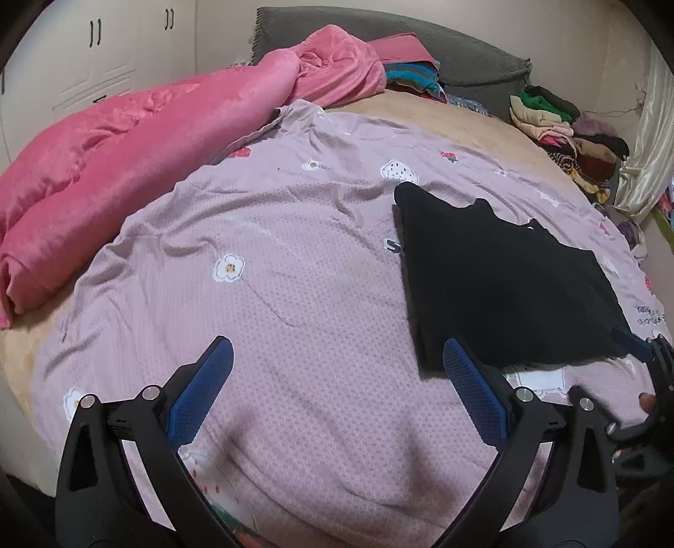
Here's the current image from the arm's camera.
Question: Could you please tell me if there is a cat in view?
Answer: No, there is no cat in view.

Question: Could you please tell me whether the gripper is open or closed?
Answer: The gripper is open.

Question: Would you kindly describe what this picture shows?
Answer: A black piece of cloth lies on a lilac printed cover spread over a bed, with a bright pink quilt on the left, a stack of folded fabrics at the back right and white cabinets at the back left.

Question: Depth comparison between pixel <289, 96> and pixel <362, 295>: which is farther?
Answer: Pixel <289, 96>.

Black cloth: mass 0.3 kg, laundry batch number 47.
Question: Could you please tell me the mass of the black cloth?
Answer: 0.3 kg

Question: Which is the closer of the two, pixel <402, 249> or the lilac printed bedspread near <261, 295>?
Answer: The lilac printed bedspread near <261, 295>.

